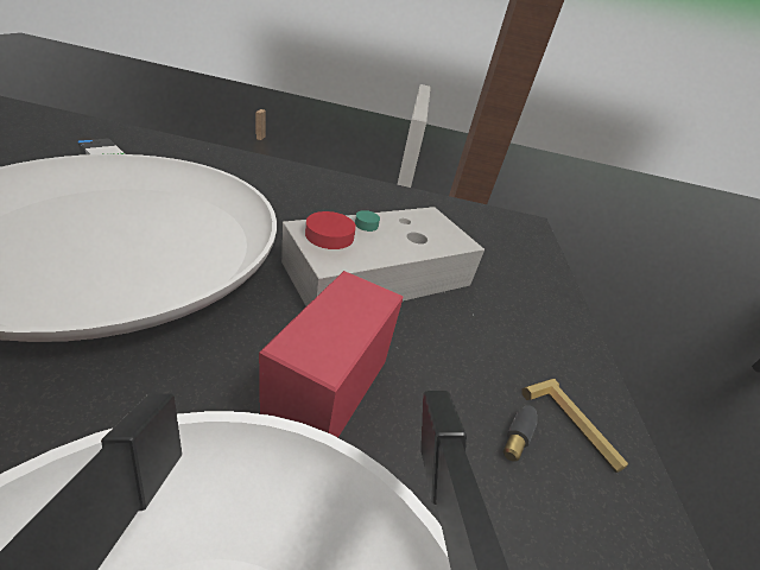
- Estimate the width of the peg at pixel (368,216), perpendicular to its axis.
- 2 centimeters.
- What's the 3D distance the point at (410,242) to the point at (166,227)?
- 21 centimeters.
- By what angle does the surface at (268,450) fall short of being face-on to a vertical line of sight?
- 71 deg.
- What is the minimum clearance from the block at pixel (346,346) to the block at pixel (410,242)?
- 2 centimeters.
